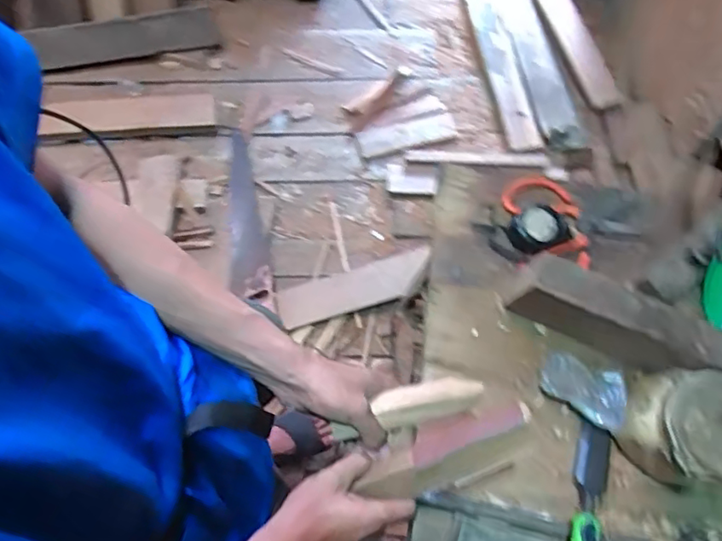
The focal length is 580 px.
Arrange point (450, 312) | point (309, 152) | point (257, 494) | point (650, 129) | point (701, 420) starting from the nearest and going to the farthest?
point (257, 494)
point (701, 420)
point (450, 312)
point (650, 129)
point (309, 152)

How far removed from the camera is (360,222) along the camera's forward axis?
5.281ft

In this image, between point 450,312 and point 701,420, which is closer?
point 701,420

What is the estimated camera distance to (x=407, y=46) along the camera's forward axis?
177.1 cm

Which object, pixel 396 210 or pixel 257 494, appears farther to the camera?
pixel 396 210

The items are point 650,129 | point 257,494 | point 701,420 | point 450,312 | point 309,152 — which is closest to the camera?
point 257,494

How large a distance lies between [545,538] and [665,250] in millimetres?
368

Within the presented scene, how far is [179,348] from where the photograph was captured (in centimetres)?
49.7

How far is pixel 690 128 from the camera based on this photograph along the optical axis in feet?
4.29

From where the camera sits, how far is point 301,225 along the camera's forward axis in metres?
1.61

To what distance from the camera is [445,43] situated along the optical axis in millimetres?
1762

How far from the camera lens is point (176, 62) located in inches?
69.75

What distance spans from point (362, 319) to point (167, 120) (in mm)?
838

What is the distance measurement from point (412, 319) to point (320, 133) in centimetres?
61.9

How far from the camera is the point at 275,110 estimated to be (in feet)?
5.73

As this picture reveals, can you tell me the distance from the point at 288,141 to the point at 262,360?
49.79 inches

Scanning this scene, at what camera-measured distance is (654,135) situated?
1.47 meters

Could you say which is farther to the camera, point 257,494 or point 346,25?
point 346,25

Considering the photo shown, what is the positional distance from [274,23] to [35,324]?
1698 millimetres

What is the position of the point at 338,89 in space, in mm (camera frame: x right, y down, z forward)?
(-67, -546, 1740)

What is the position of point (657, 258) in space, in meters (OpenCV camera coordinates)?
(0.363, -0.015, 0.707)

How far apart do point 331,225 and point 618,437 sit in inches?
41.74

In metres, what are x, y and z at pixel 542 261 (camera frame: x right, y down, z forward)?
(0.198, -0.010, 0.631)
